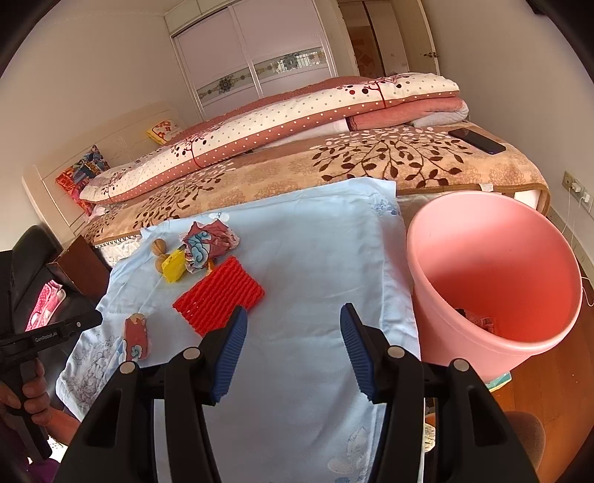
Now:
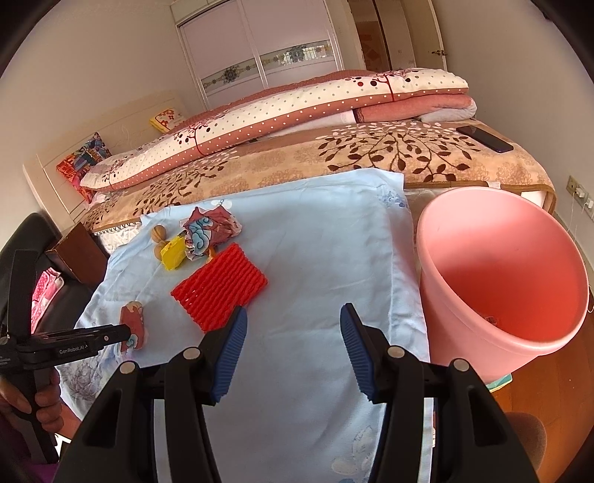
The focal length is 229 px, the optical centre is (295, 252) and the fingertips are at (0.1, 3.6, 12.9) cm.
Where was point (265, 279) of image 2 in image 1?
[262, 290]
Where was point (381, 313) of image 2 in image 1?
[373, 320]
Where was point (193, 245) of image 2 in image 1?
[193, 258]
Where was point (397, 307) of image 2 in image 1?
[388, 313]
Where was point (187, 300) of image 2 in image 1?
[188, 311]
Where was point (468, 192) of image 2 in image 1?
[461, 196]
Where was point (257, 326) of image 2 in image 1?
[256, 331]
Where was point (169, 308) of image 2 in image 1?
[171, 319]
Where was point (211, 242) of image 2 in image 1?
[210, 255]
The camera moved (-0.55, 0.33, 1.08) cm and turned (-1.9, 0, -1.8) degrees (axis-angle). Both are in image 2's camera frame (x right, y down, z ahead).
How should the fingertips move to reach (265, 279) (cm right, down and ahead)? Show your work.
Match in image 1: (262, 290)
Lens distortion: small
Without the rotation = (262, 290) rotated by (1.9, 0, 1.8) degrees = (261, 281)
Disparity in x = 261 - 265 = -4 px, too small to triangulate
Estimated depth: about 23.8 cm
Right of the camera = (x - centre x) * depth / focal length = (265 - 295) * 23.8 / 229 = -3.1 cm
Down from the camera = (y - centre y) * depth / focal length = (279 - 252) * 23.8 / 229 = 2.8 cm
From the fingertips = (right, down, depth) - fingertips = (-3.1, 2.8, 23.8) - (0.1, 3.6, 12.9) = (-3.2, -0.8, 10.9) cm
Is that point where the fingertips would close? no
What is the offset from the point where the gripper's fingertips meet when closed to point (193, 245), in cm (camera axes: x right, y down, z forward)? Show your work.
Match in image 1: (193, 258)
Lens distortion: small
Without the rotation = (193, 258) rotated by (1.9, 0, 1.8) degrees = (193, 247)
Disparity in y = 247 - 245 = 2 px, too small to triangulate
Estimated depth: about 28.3 cm
Right of the camera: about -13.5 cm
Down from the camera: about -1.0 cm
From the fingertips = (right, down, depth) - fingertips = (-13.5, -1.0, 28.3) - (0.1, 3.6, 12.9) = (-13.6, -4.6, 15.4) cm
Is that point where the fingertips would close? no
